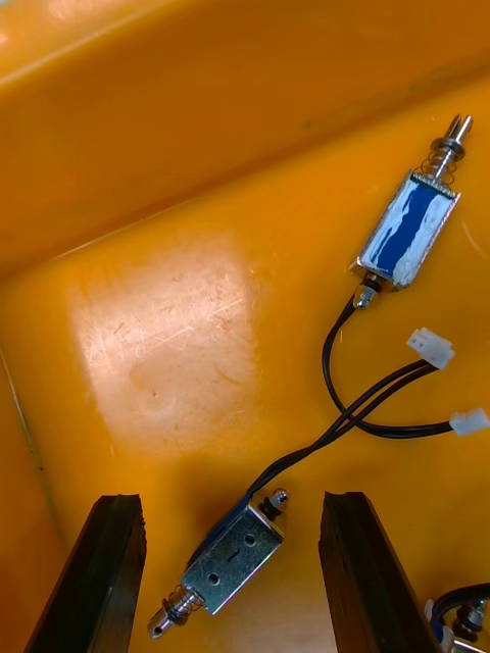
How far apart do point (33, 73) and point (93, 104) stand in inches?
0.52

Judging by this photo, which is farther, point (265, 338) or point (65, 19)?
point (265, 338)

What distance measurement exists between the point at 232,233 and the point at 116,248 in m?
0.040

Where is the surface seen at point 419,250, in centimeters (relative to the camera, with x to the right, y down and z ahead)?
(5.0, -1.8, 10.9)

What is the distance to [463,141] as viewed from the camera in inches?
4.77

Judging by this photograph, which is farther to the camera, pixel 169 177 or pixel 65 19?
pixel 169 177

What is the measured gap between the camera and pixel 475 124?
121mm

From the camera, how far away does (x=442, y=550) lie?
0.386 feet

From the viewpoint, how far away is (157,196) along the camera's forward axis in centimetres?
12.5

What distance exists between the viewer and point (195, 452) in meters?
0.130

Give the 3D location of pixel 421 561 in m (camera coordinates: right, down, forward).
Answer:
(0.056, 0.073, 0.118)

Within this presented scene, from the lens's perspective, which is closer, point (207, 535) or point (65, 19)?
point (65, 19)

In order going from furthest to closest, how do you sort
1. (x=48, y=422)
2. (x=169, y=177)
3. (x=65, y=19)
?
1. (x=48, y=422)
2. (x=169, y=177)
3. (x=65, y=19)

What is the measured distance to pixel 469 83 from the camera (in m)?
0.121

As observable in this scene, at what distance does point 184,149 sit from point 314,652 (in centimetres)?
15.3

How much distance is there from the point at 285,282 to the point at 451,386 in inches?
2.32

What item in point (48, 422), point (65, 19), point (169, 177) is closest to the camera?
point (65, 19)

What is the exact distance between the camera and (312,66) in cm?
9.4

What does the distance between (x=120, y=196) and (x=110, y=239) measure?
0.023 m

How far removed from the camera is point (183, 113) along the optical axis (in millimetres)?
94

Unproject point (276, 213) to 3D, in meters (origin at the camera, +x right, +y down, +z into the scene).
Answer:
(0.013, -0.033, 0.129)

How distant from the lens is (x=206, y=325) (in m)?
0.131
